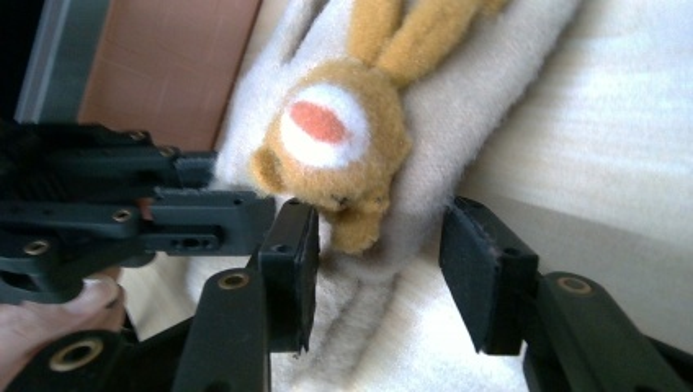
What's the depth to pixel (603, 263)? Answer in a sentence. Its depth is about 8.2cm.
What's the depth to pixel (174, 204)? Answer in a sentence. Its depth is about 12.0cm.
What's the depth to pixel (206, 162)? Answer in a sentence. Its depth is about 14.7cm.
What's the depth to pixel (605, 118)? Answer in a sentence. Its depth is about 8.7cm.
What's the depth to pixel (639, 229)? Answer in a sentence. Its depth is about 7.9cm.
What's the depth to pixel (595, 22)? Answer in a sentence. Its depth is about 9.2cm.
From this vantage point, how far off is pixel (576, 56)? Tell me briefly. 9.4cm.
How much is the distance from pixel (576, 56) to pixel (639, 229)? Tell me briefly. 4.7cm
